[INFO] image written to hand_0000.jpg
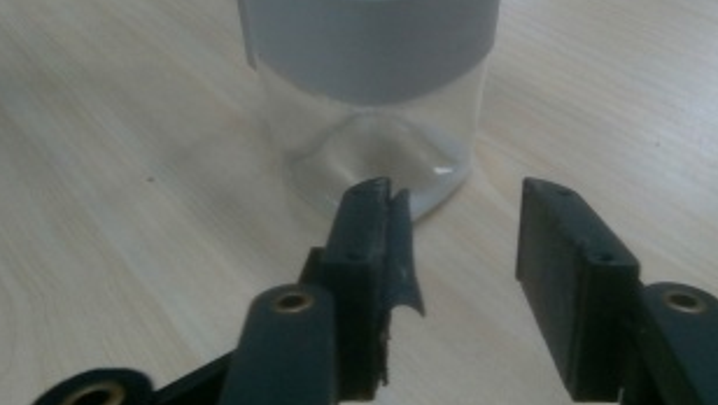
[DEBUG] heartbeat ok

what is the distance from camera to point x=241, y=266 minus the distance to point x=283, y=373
about 14.0 centimetres

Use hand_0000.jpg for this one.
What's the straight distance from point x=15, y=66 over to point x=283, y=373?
about 30.7 centimetres

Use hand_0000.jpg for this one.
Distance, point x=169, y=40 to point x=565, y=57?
about 23.4 centimetres

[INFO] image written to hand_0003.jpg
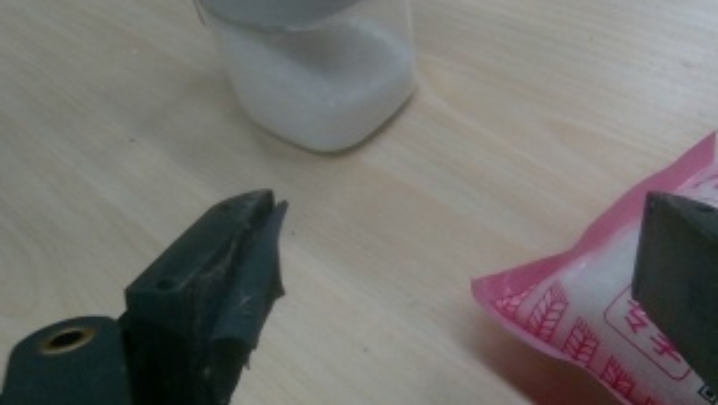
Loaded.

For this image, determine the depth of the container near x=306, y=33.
about 18.2 centimetres

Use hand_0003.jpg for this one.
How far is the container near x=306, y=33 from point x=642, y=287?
about 13.9 centimetres

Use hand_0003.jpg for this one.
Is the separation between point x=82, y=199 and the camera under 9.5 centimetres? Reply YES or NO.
NO

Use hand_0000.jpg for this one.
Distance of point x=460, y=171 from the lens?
about 22.2 centimetres

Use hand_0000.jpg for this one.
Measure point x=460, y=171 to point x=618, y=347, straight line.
about 15.4 centimetres

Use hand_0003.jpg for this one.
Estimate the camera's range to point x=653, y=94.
about 22.3 centimetres

